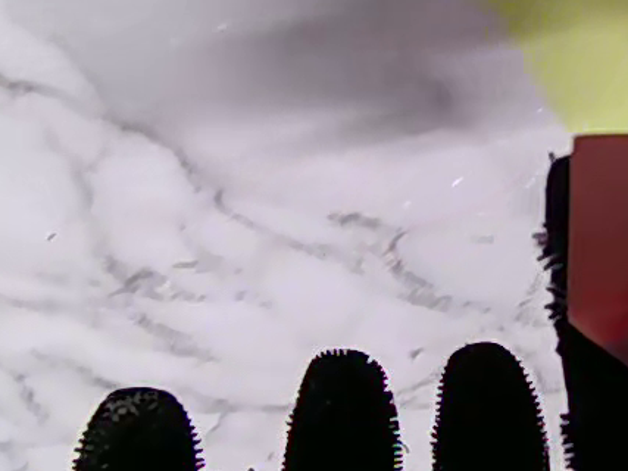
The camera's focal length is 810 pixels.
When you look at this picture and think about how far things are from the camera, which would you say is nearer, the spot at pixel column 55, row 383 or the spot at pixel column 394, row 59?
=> the spot at pixel column 394, row 59
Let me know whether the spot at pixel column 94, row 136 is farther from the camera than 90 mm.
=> yes
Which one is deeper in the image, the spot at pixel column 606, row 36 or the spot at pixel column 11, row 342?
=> the spot at pixel column 11, row 342
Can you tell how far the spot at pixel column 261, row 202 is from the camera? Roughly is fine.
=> 225 mm
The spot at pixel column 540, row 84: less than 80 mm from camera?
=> no
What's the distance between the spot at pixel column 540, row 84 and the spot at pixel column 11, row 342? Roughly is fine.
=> 171 mm
